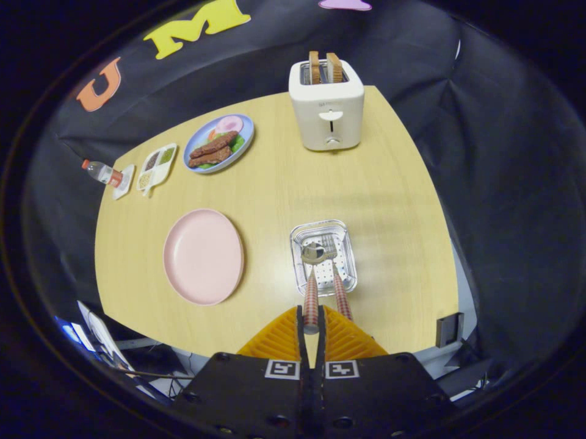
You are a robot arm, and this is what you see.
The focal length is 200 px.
(1) what's the gap in depth from the wooden table at (387, 201) to the small divided tray at (157, 166)
(Unit: cm) Roughly is fine. Just the number.
Solution: 14
(2) what's the gap in depth from the surface at (394, 335) to the surface at (319, 149)
(Unit: cm) Roughly is fine. Just the number.
Solution: 14
(3) what's the gap in depth from the white toaster at (326, 113) to the pink plate at (202, 256)
(Unit: cm) Roughly is fine. Just the number.
Solution: 10
(4) what's the gap in depth from the surface at (268, 350) to the surface at (379, 338)
(Unit: cm) Roughly is fine. Just the number.
Solution: 16
(5) Could you estimate how far the surface at (375, 309) is from the camera in cm? Roughly is fine. Just the number.
Solution: 26
(6) Give me the depth of the surface at (350, 334). (Unit: cm) Roughly is fine. Just the number.
Solution: 9
(7) How far into the scene is the surface at (264, 354), counting from the camera in cm? Roughly is fine. Just the number.
Solution: 7
(8) How far is the surface at (264, 354) located from the small divided tray at (157, 166) in cm? Roughly is fine. Just the number.
Solution: 62
